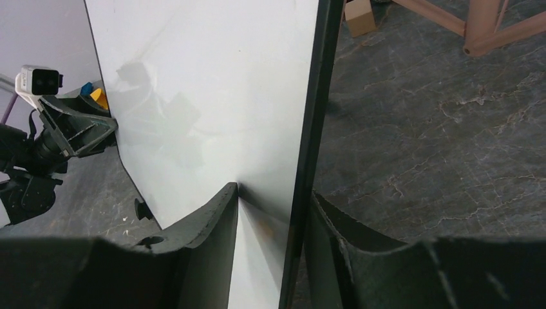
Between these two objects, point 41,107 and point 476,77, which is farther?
point 41,107

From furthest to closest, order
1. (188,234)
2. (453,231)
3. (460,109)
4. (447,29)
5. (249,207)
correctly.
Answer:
(447,29) > (460,109) > (453,231) > (249,207) > (188,234)

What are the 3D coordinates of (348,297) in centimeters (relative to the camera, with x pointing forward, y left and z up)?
(6.1, -1.7, -3.1)

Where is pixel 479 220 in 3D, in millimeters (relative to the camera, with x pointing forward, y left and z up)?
(218, -165, -51)

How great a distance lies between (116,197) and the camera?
1.551 ft

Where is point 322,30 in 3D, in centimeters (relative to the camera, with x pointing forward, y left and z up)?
(8.4, -1.5, 3.8)

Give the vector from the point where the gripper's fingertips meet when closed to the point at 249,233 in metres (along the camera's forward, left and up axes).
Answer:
(0.005, 0.011, -0.026)

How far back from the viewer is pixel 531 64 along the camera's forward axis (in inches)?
9.56

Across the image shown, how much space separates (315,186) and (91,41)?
0.595m

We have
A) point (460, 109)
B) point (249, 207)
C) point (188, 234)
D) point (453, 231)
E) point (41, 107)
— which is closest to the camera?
point (188, 234)

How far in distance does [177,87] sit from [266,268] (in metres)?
0.131

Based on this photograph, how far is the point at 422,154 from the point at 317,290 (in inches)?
8.44

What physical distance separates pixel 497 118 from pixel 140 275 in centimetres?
29.6

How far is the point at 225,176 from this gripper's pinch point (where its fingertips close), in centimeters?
2.9

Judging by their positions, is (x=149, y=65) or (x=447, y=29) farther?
(x=447, y=29)

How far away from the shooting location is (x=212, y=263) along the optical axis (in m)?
0.084

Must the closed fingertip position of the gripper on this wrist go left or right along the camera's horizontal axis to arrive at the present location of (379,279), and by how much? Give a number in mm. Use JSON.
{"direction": "right", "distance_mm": 20}

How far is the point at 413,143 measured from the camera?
0.266 meters

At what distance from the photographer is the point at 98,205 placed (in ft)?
1.617

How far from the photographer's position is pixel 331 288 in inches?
2.79

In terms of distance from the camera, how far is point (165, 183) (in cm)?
27.8

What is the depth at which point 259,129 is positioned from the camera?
122 millimetres

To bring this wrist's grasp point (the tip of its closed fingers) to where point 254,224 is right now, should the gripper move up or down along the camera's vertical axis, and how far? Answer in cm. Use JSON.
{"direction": "down", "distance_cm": 2.0}

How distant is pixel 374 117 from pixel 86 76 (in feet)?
2.439

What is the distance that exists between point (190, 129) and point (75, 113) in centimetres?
32.9

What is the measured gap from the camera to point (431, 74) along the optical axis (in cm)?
28.4

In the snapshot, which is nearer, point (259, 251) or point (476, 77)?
point (259, 251)
